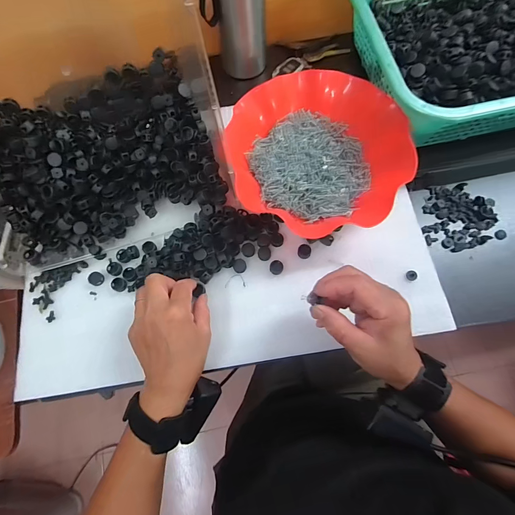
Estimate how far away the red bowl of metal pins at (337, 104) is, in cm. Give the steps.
Edges: (225, 154), (417, 154)
Physical size ≈ 24.7 cm
Apparent size = 417 - 225 = 192 px
Focal length ≈ 310 px
Depth = focal length * physical size / apparent size = 310 * 24.7 / 192 = 39.9 cm
